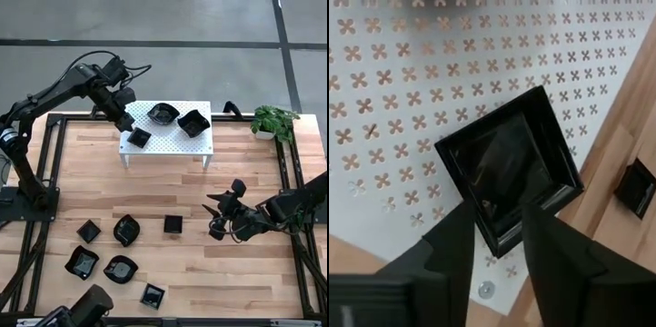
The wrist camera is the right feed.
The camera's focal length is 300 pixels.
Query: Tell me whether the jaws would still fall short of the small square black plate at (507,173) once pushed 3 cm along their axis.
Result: Yep
